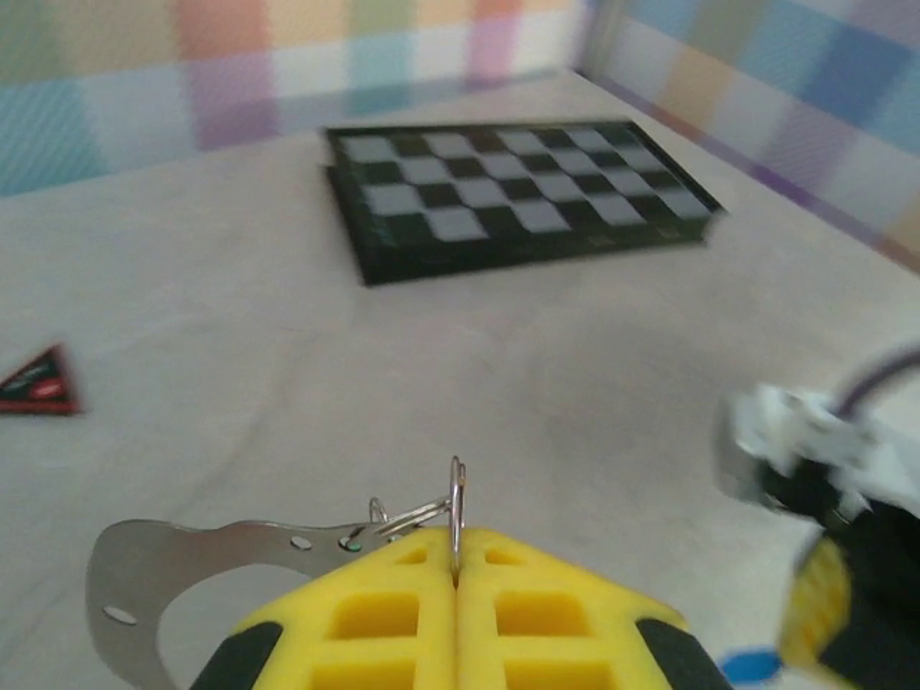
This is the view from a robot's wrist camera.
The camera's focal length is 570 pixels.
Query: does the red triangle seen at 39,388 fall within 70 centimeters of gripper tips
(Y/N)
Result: Y
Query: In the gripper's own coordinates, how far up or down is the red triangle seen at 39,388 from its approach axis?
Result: down: 10.2 centimeters
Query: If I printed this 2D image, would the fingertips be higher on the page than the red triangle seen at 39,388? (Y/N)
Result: N
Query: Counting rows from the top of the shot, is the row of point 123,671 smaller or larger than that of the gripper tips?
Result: larger
